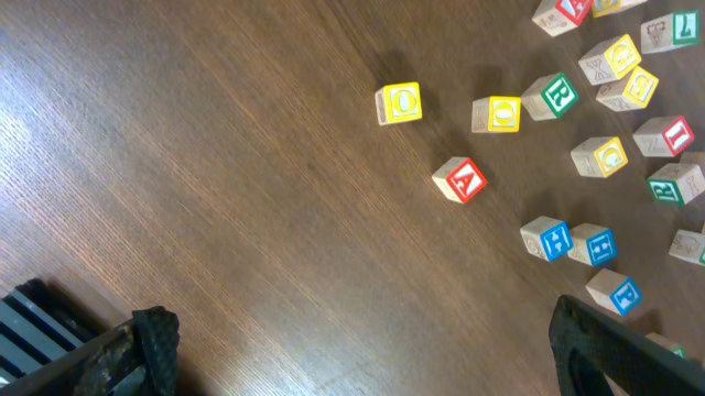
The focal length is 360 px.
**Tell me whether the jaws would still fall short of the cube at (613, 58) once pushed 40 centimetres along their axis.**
no

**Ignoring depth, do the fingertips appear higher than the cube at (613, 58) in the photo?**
no

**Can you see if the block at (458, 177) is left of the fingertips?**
no

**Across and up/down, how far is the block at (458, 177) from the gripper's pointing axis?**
right by 9.3 centimetres / down by 4.9 centimetres

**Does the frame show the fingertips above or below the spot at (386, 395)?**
above

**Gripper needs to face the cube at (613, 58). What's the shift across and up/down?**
right by 24.0 centimetres / up by 4.5 centimetres

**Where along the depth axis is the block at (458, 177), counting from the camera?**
roughly 31.4 centimetres

